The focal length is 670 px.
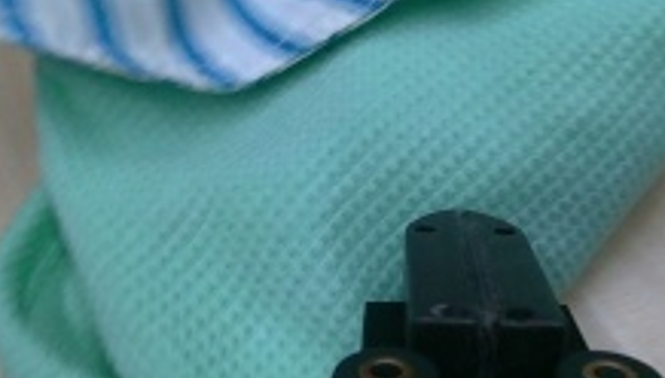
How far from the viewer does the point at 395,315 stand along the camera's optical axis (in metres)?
0.082

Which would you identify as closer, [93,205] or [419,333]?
[419,333]

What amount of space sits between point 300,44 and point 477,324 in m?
0.071

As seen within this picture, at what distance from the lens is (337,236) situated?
0.293ft

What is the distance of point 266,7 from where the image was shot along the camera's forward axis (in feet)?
0.422

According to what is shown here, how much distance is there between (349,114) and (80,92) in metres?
0.055

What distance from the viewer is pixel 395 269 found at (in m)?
0.090

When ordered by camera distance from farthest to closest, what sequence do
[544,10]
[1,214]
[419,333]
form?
[1,214] → [544,10] → [419,333]

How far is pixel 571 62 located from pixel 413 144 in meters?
0.037

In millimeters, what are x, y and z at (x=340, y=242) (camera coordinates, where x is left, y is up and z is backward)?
(-1, -7, -89)

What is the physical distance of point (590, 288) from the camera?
0.120 meters

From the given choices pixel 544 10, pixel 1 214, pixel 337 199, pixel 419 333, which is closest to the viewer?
pixel 419 333

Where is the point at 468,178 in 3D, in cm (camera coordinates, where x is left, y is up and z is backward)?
(-1.9, 0.1, -9.1)

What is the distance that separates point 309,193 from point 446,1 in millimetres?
43

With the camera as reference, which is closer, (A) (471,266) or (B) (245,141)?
(A) (471,266)

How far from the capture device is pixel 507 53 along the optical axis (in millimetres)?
114

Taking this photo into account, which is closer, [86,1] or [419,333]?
[419,333]

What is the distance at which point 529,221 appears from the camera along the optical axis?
92mm

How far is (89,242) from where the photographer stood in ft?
0.331

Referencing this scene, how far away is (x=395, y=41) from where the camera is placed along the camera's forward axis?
11.8 centimetres

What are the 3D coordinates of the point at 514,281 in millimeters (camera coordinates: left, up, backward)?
(-21, -11, -75)

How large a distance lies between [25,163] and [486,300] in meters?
0.133
